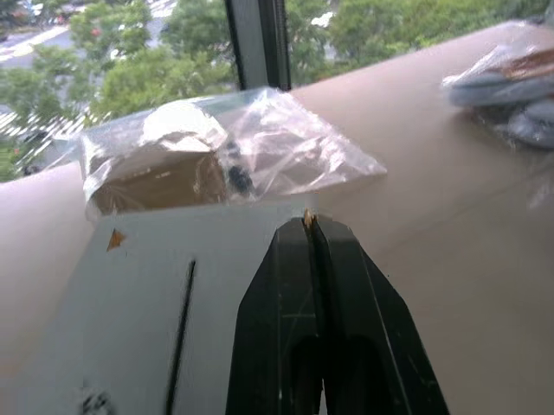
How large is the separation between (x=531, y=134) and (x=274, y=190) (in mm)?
316

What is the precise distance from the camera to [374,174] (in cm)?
42.5

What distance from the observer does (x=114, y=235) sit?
17.7cm

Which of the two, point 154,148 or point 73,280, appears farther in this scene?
point 154,148

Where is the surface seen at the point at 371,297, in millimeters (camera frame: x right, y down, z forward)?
(17, 17, 63)

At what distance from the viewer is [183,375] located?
109 mm

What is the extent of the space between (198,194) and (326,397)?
0.299 m

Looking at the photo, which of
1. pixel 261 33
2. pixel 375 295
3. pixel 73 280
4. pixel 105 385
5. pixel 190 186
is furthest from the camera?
pixel 261 33

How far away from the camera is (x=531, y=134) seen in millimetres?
404

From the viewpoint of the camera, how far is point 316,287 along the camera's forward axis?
0.221 feet

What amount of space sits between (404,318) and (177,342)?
0.284ft

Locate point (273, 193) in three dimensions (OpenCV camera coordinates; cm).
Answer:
(-0.6, -1.7, 39.0)

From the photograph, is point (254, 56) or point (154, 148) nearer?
point (154, 148)

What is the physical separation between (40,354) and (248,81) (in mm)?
935

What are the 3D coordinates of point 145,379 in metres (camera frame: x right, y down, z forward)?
(-0.044, 0.057, 0.112)

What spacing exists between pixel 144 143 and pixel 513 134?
44.2 cm

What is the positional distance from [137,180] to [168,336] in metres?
0.229

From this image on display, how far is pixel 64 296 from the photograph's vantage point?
154 mm

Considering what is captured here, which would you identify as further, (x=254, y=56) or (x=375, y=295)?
(x=254, y=56)

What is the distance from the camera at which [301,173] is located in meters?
0.409

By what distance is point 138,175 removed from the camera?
0.319 meters

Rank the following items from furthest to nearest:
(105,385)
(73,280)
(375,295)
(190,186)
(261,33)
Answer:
(261,33) → (190,186) → (73,280) → (105,385) → (375,295)

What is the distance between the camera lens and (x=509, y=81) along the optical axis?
0.446 metres
